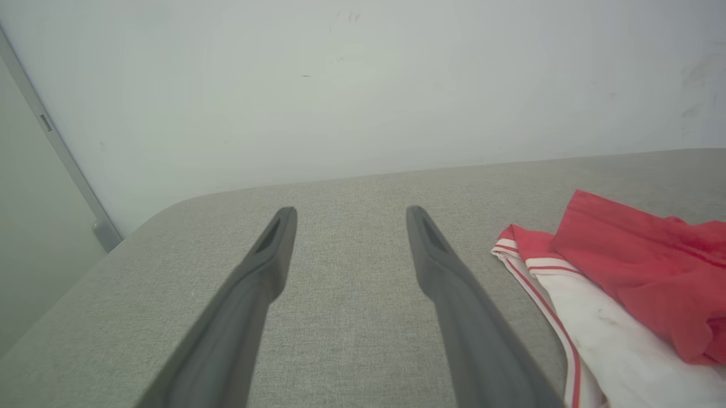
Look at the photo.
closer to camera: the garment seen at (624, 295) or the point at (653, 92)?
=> The garment seen at (624, 295).
